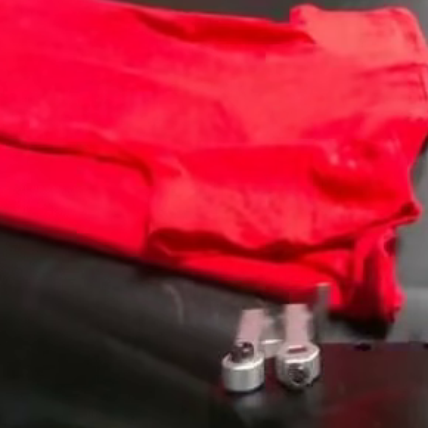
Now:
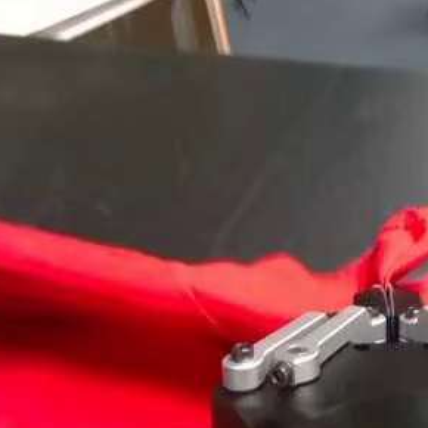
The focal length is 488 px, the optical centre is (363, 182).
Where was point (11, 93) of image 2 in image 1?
out of view
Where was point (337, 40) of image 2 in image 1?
out of view
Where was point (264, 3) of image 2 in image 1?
out of view
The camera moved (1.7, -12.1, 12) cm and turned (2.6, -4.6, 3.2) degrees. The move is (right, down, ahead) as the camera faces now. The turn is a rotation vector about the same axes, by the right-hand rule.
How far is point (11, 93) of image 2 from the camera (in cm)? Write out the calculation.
In image 1: out of view, so can't triangulate
Estimated depth ≈ 54.2 cm
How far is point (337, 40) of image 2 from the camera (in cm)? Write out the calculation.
In image 1: out of view, so can't triangulate
Estimated depth ≈ 294.7 cm
